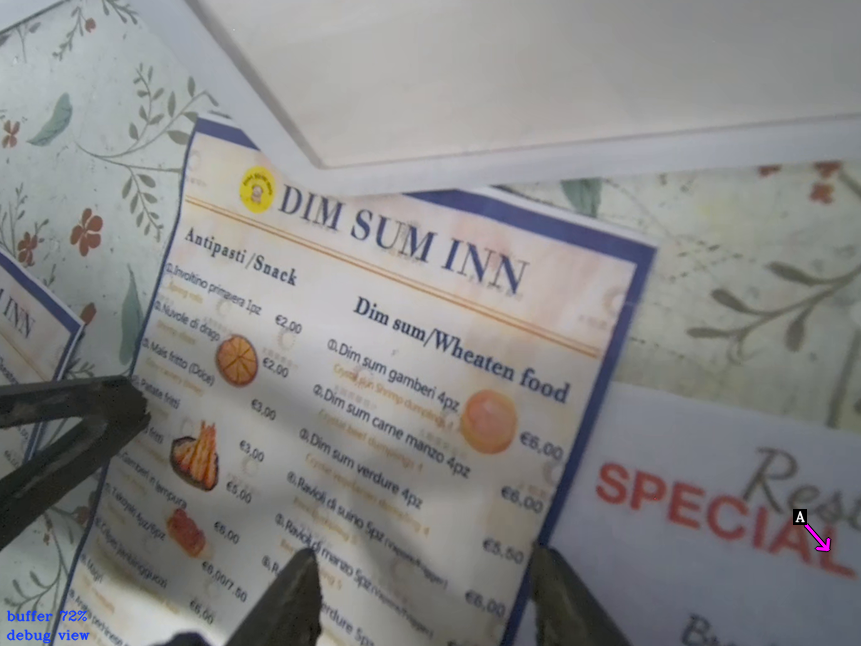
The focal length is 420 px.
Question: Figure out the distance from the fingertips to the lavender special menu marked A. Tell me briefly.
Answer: Looks like 0.077 metres.

